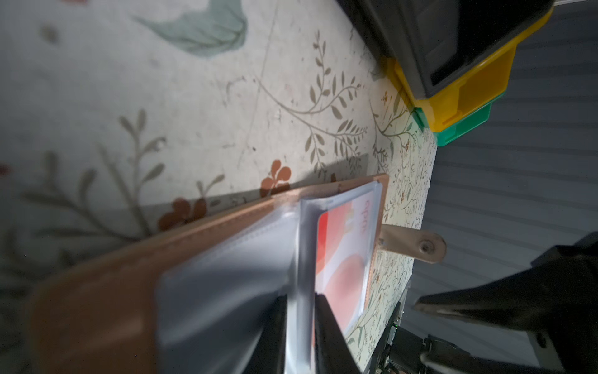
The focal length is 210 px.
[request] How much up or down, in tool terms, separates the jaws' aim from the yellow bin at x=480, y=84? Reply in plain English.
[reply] Target offset 8 centimetres up.
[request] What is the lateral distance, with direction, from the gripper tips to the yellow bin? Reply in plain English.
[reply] 17 centimetres to the right to line up with the yellow bin.
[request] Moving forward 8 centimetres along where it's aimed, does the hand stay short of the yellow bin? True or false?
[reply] True.
